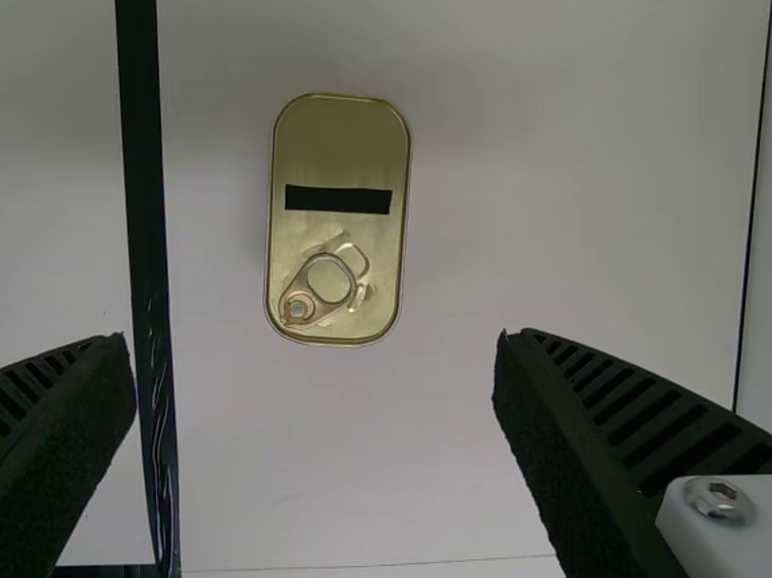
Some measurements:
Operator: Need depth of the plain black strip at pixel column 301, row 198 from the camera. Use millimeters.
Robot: ~214 millimeters
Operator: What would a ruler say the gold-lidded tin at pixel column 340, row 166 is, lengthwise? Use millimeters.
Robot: ~101 millimeters
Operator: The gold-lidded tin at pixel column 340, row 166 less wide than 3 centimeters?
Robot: No
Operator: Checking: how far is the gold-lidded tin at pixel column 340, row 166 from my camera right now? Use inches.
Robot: ~8.4 inches
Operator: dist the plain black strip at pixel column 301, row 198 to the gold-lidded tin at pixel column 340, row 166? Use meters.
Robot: ~0.020 meters
